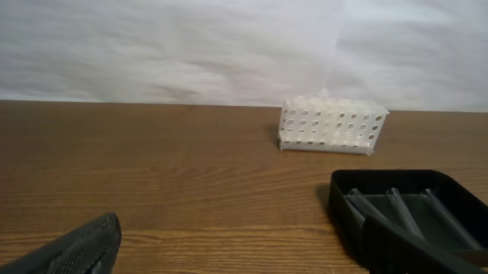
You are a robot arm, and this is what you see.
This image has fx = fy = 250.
the test tube at [393, 195] left or right of hand: right
axial distance tip to the test tube at [393, 195] (inches): 9.2
